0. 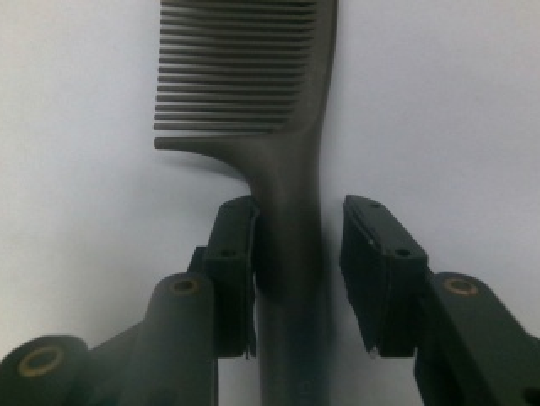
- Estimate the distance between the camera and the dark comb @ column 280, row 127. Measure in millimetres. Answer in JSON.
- {"result_mm": 89}
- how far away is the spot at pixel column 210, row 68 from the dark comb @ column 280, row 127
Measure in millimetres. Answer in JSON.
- {"result_mm": 24}
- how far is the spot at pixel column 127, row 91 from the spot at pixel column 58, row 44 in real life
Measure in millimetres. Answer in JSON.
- {"result_mm": 28}
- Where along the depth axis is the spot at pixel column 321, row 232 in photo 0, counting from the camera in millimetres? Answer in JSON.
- {"result_mm": 96}
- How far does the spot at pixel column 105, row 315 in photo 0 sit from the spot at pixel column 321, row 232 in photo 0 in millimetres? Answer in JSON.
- {"result_mm": 73}
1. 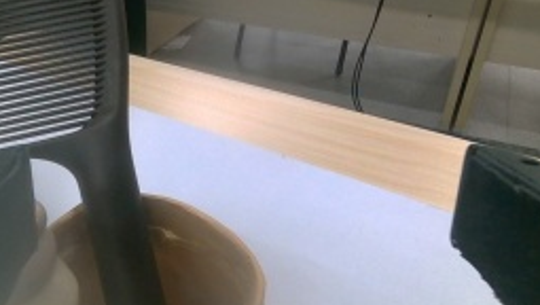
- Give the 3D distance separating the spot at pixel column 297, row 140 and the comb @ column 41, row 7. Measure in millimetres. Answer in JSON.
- {"result_mm": 234}
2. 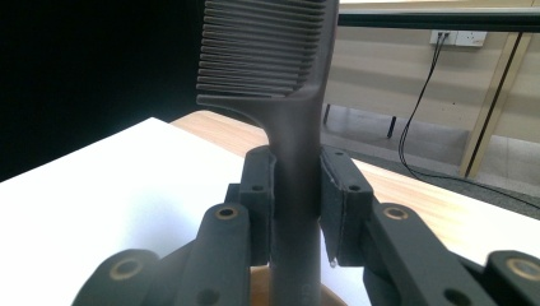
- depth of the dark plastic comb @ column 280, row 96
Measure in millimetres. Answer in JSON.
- {"result_mm": 83}
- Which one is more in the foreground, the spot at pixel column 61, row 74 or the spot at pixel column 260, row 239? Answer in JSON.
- {"result": "spot at pixel column 260, row 239"}
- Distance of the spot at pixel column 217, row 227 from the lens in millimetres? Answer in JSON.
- {"result_mm": 63}
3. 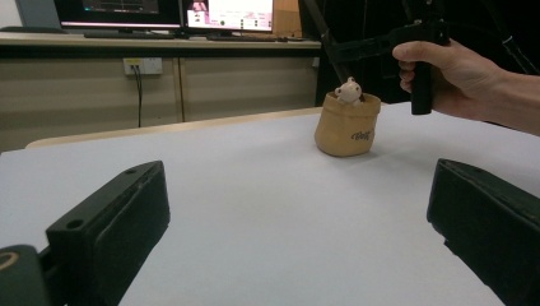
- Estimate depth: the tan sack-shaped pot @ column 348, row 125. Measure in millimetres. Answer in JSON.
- {"result_mm": 365}
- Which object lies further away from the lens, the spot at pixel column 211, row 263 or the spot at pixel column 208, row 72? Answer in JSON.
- {"result": "spot at pixel column 208, row 72"}
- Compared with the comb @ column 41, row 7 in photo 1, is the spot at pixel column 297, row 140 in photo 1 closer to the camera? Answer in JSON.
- {"result": false}
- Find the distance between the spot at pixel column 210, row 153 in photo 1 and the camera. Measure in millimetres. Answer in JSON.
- {"result_mm": 298}
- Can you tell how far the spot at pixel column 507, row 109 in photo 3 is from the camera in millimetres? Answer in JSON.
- {"result_mm": 288}
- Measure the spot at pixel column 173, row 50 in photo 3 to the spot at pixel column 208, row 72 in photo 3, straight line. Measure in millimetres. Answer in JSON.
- {"result_mm": 227}
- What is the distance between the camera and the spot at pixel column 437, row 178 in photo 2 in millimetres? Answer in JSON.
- {"result_mm": 1288}
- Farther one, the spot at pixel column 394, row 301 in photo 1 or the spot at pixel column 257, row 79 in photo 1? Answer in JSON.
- {"result": "spot at pixel column 257, row 79 in photo 1"}
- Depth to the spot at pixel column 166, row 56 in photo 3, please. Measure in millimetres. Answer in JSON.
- {"result_mm": 1324}
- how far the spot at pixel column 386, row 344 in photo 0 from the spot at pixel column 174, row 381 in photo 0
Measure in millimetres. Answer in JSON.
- {"result_mm": 44}
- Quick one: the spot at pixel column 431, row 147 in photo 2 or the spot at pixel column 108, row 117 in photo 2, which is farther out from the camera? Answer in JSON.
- {"result": "spot at pixel column 431, row 147 in photo 2"}
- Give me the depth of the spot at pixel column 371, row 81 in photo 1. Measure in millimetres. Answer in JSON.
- {"result_mm": 1694}
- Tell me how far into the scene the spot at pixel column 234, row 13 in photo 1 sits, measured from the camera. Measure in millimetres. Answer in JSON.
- {"result_mm": 1546}
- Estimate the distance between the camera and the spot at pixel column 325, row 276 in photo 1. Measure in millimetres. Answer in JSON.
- {"result_mm": 227}
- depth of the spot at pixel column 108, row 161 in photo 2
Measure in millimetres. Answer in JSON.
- {"result_mm": 378}
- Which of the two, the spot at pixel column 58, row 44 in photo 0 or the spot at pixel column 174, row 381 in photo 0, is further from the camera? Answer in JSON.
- {"result": "spot at pixel column 58, row 44 in photo 0"}
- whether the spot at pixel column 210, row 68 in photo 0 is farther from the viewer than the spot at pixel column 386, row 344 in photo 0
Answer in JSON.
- {"result": true}
